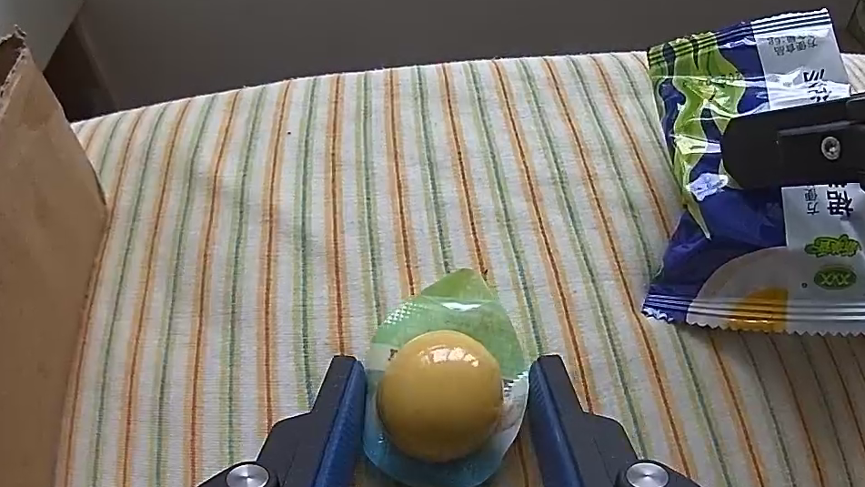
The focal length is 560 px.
Question: What is the position of the yellow candy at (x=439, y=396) in mm, measured from the camera along the axes x right, y down, z forward?
Answer: (-1, 31, 101)

